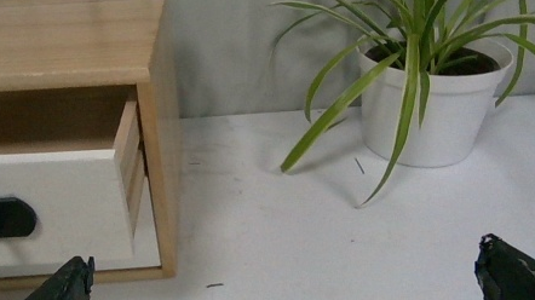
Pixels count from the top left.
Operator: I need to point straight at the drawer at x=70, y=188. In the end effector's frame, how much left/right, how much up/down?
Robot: left 98mm and down 87mm
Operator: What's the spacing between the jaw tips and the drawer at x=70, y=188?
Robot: 201mm
